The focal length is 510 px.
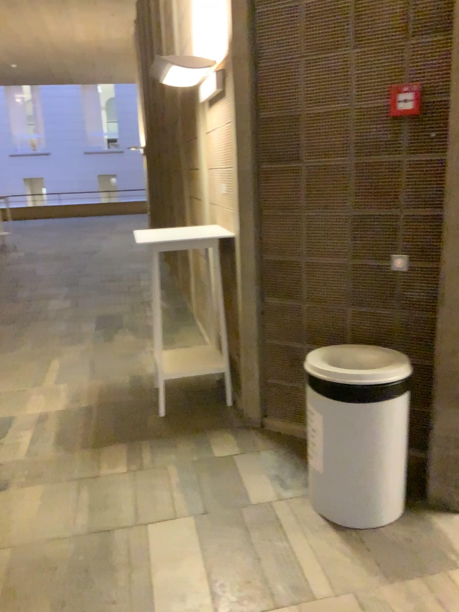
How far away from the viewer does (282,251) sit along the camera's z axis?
9.32 feet

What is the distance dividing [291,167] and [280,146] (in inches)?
5.1

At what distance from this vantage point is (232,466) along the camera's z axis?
2.77 metres

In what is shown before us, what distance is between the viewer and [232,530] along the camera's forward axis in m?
2.28

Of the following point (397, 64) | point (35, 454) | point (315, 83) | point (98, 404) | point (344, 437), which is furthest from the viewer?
point (98, 404)

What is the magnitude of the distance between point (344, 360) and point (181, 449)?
1.18 m

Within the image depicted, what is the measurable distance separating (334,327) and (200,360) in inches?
49.5

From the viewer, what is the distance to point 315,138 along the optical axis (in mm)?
2598

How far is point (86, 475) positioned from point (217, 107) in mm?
2279

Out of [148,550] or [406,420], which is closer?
[148,550]

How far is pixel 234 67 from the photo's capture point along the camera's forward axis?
271 cm

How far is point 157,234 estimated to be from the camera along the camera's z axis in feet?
10.5

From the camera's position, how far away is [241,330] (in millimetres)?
3068

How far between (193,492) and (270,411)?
2.55 feet

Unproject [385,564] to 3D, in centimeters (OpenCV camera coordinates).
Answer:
(63, 107, 206)

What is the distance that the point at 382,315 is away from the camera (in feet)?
8.68

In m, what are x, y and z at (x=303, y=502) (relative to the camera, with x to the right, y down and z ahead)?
(0.36, 0.97, 2.45)

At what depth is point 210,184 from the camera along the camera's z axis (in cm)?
355

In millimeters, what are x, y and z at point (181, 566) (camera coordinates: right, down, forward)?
(-191, 1090, 2086)

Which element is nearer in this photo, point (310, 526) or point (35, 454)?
point (310, 526)

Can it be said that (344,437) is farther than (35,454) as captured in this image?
No

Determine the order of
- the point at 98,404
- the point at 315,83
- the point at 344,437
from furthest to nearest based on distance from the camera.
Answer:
the point at 98,404 → the point at 315,83 → the point at 344,437

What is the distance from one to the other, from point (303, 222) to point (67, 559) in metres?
1.95
